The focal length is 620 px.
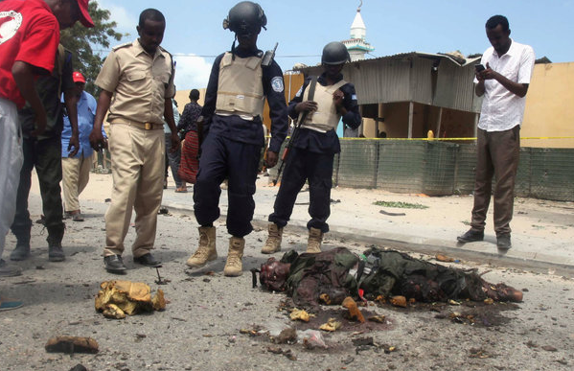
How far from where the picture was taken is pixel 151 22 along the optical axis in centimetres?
478

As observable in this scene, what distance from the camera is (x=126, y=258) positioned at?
5223 millimetres

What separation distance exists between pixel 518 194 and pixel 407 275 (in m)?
10.8

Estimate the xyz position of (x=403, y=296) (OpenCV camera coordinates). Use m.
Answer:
(0.75, 0.73, 4.10)

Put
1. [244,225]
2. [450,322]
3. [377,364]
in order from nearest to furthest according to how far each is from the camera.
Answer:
[377,364], [450,322], [244,225]

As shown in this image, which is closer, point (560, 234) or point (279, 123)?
point (279, 123)

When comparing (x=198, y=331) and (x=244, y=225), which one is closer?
(x=198, y=331)

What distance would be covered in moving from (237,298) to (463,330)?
141cm

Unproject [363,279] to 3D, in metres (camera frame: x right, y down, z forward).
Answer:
(0.51, 0.64, 4.19)

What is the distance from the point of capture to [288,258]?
441 centimetres

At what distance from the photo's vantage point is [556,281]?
5.24 metres

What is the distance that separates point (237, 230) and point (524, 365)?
8.09ft

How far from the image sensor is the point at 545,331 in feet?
12.0

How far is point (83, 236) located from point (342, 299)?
344 centimetres

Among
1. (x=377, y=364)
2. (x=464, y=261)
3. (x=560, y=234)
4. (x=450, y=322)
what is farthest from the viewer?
(x=560, y=234)

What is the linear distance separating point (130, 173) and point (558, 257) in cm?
387

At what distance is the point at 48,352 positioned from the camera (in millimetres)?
2758

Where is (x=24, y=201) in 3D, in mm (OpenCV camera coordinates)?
(-2230, 137, 5032)

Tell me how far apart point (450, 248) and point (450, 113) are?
65.3ft

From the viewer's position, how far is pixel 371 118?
80.5 feet

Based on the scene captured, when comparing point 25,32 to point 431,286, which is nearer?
point 25,32

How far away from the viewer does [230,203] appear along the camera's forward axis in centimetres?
500

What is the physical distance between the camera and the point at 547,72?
68.7 feet
